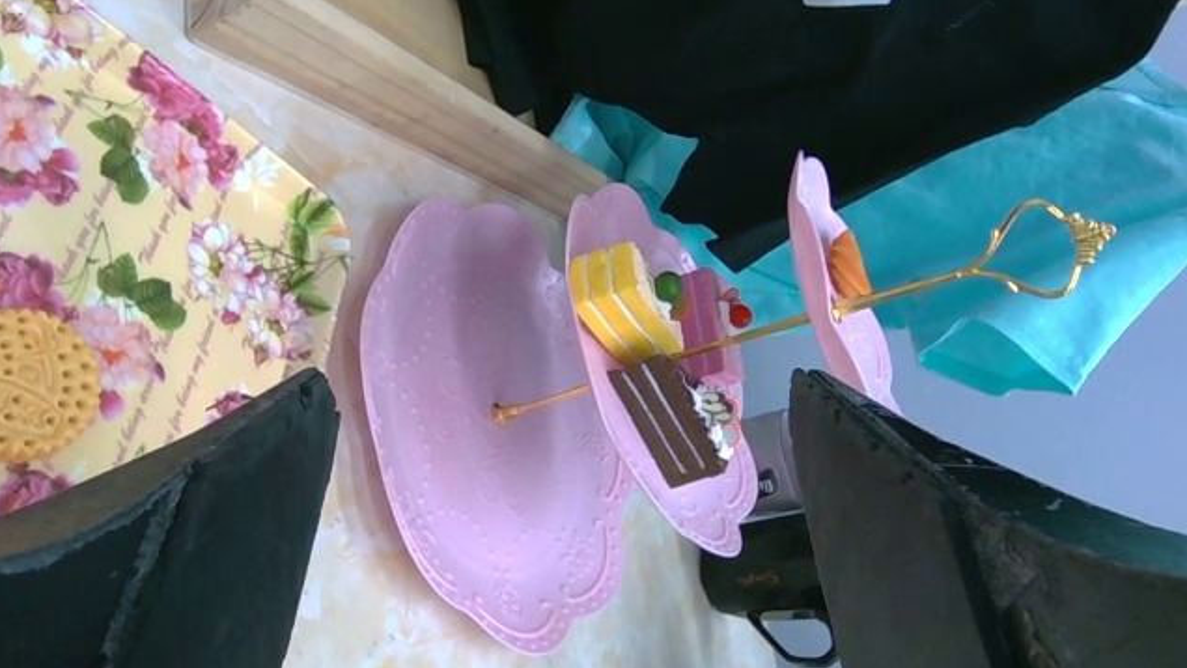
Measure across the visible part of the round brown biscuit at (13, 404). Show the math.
Physical size ~ 4.7 cm
Endpoints: (13, 308), (13, 461)
Apparent size = 461 - 308 = 153 px
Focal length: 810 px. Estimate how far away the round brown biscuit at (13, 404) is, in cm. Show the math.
Depth = focal length * physical size / apparent size = 810 * 4.7 / 153 = 24.9 cm
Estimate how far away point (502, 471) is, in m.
0.468
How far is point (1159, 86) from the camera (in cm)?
55.3
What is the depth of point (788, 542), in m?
0.636
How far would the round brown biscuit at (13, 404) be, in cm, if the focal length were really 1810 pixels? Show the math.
Depth = focal length * physical size / apparent size = 1810 * 4.7 / 153 = 55.6 cm
